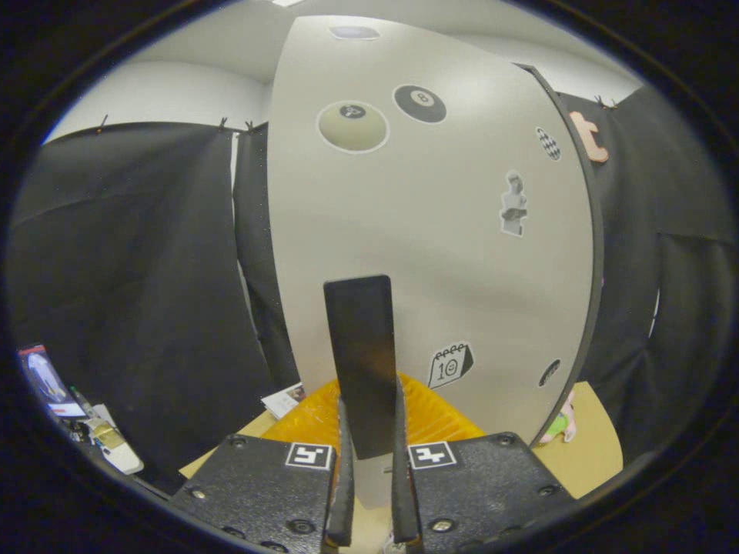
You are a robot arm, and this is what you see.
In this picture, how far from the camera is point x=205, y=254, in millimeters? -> 891 mm.
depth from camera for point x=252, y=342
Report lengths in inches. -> 41.3 in.
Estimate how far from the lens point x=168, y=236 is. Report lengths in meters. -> 0.734 m.
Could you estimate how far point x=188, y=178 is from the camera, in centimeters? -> 77.1 cm.
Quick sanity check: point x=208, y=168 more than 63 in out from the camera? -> No.
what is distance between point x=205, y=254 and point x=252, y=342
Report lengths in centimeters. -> 51.8 cm.
